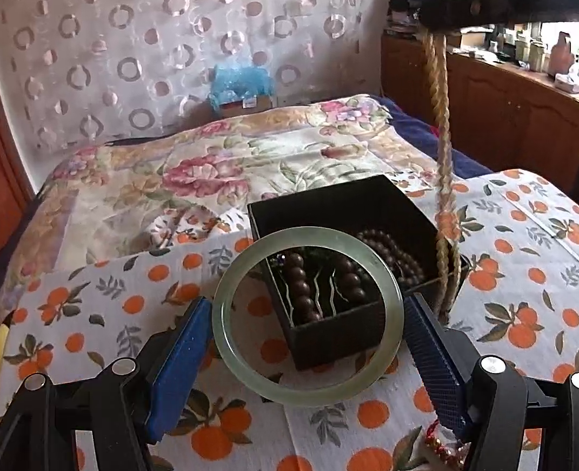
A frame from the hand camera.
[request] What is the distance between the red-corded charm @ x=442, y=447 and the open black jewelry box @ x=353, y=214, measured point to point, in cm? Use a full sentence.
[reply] The direct distance between the red-corded charm @ x=442, y=447 and the open black jewelry box @ x=353, y=214 works out to 21.0 cm.
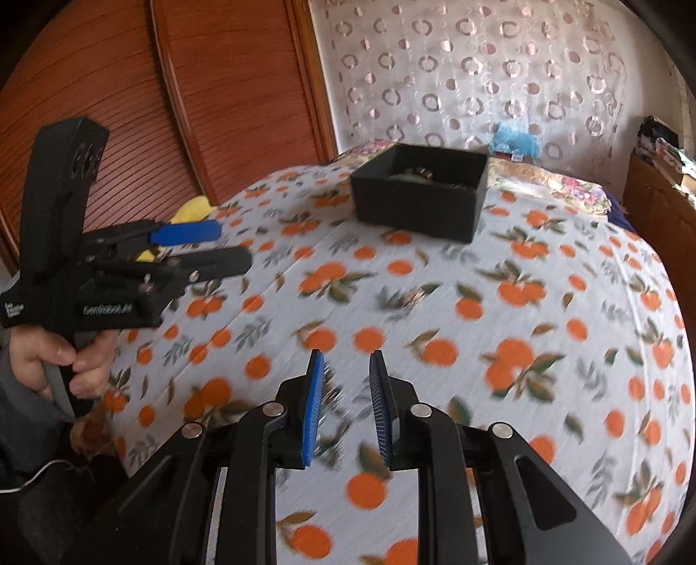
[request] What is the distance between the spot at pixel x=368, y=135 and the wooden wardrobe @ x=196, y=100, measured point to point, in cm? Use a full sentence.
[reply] The direct distance between the spot at pixel x=368, y=135 and the wooden wardrobe @ x=196, y=100 works out to 168.6 cm.
